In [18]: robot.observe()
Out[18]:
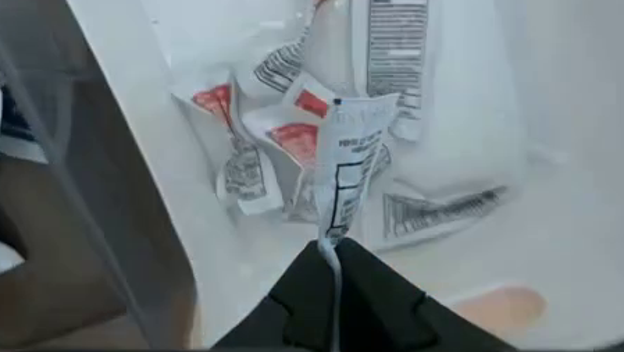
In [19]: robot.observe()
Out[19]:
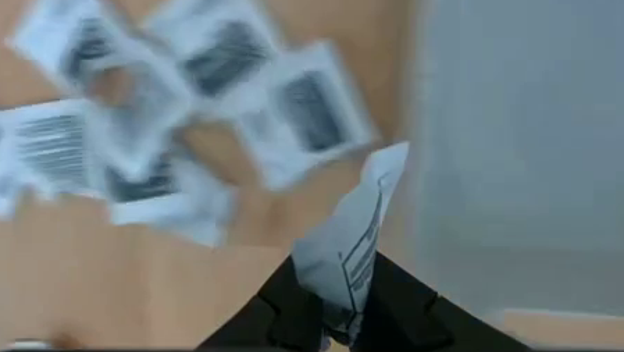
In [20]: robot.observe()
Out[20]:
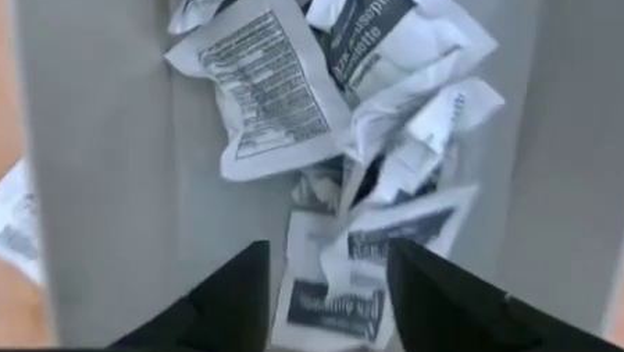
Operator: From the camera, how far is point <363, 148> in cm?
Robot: 14.7 centimeters.
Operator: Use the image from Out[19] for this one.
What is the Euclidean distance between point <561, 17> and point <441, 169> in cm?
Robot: 7.8 centimeters.
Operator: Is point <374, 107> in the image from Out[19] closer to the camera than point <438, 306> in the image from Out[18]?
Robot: No.
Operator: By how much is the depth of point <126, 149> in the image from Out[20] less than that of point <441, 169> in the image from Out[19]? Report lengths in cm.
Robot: 5.5 centimeters.
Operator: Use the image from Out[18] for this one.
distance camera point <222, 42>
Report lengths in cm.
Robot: 16.7 centimeters.
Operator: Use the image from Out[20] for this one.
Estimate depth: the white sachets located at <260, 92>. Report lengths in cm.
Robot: 14.8 centimeters.
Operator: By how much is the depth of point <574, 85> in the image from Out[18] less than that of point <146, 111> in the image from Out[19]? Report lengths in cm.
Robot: 4.8 centimeters.
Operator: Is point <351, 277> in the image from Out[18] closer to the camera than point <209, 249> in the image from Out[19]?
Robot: Yes.
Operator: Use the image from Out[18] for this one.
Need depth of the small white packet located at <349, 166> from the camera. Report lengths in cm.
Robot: 9.6 centimeters.
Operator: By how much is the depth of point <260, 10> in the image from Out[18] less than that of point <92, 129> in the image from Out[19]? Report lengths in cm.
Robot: 4.1 centimeters.
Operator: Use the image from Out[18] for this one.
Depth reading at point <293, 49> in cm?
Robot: 16.0 centimeters.
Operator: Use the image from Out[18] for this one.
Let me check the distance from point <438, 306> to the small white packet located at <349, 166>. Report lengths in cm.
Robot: 3.6 centimeters.
